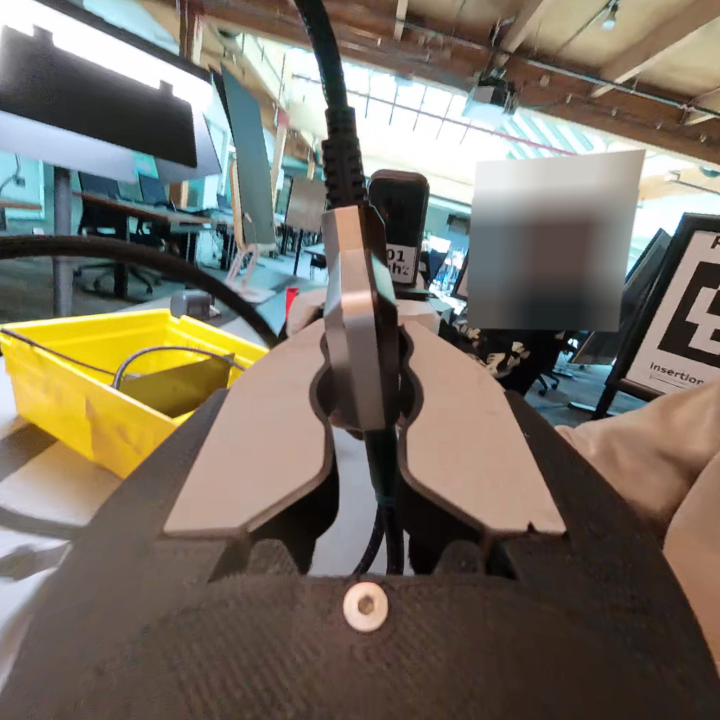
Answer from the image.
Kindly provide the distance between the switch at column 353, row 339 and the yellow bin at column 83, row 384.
~36.2 cm.
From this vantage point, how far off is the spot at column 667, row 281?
~61.1 cm.
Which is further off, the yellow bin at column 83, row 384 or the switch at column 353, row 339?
The yellow bin.
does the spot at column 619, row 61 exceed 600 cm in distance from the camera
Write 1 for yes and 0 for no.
0
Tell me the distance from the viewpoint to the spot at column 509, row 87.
~406.7 cm.
